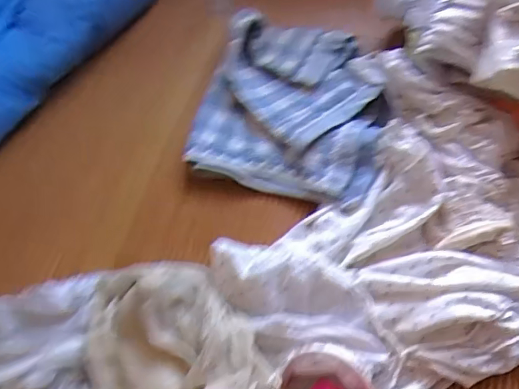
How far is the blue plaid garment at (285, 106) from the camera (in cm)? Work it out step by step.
Opposite edges: (205, 92), (380, 133)
True size ≈ 23.9 cm
Size in pixels = √((380 − 205)² + (133 − 92)²) = 180 px
Focal length ≈ 500 px
Depth = focal length × true size ÷ size in pixels = 500 × 23.9 ÷ 180 = 66.4 cm
